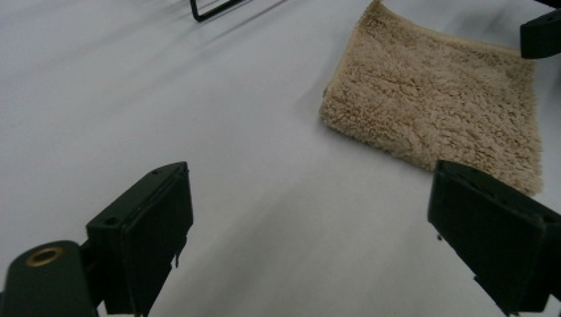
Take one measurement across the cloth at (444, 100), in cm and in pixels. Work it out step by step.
Real size ~ 12.6 cm
Edge pixels: (340, 62), (539, 135)
Size in the image = sqrt((539 - 340)**2 + (135 - 62)**2) = 212 px
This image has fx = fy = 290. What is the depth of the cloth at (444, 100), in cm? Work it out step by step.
Depth = focal length * real size / size in the image = 290 * 12.6 / 212 = 17.2 cm
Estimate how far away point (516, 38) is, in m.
0.25
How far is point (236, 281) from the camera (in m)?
0.13
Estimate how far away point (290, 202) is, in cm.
14.9
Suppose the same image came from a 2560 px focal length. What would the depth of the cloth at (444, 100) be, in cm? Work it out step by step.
Depth = focal length * real size / size in the image = 2560 * 12.6 / 212 = 152.2 cm
